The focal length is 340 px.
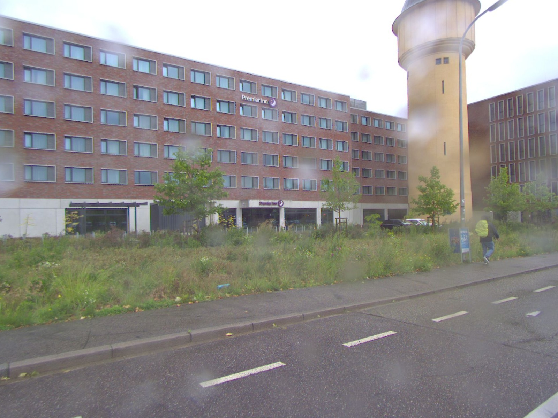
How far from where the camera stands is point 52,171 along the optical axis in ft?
107

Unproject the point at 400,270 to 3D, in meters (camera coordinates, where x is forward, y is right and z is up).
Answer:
(10.33, 3.60, -1.75)

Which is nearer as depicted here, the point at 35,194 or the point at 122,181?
the point at 35,194

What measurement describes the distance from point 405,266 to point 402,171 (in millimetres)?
61713

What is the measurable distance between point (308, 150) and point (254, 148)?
8.95 m

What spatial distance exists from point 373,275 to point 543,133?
58.4m

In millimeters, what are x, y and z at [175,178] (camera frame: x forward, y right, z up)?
(17298, -5270, 1494)

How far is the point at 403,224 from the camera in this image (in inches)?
1081

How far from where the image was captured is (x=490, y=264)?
11608 mm

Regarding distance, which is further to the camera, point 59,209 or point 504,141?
point 504,141

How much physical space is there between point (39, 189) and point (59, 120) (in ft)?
22.4

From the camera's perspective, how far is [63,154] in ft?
109

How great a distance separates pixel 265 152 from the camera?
46.3m

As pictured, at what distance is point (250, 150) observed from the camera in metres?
44.7

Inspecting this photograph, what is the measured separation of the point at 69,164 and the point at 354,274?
33.6 m

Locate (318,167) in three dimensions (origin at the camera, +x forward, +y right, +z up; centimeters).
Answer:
(5105, 574, 596)

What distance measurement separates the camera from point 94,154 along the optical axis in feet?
114

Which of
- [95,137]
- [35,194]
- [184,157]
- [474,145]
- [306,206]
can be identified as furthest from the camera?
[474,145]

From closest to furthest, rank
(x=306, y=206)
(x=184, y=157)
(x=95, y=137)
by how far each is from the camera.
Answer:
(x=184, y=157) → (x=95, y=137) → (x=306, y=206)

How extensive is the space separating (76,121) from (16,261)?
97.6 ft

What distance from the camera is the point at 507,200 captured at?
105ft

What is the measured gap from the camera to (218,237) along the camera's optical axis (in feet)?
52.5

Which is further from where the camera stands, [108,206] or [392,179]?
[392,179]
